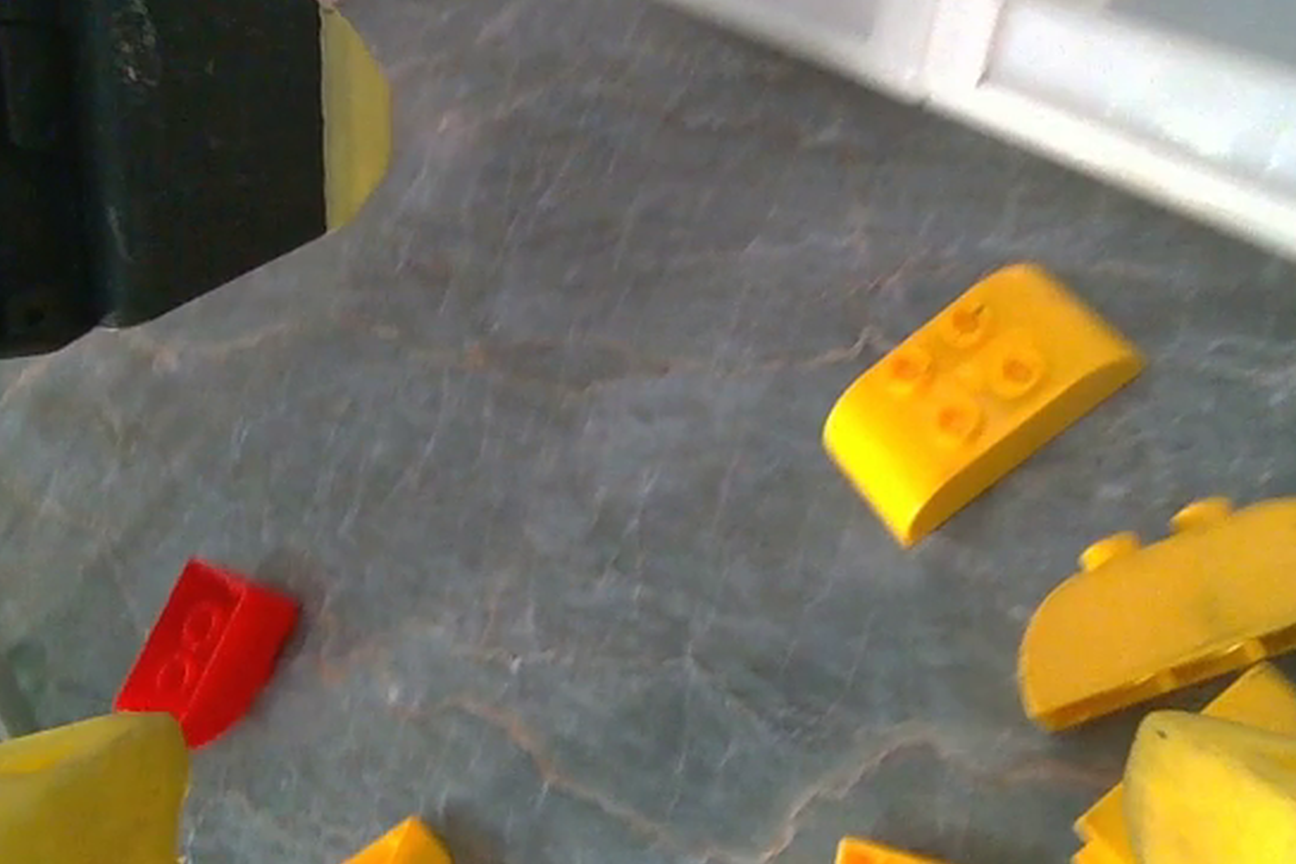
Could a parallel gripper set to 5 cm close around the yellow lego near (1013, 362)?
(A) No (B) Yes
B
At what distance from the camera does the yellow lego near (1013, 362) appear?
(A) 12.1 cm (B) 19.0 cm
B
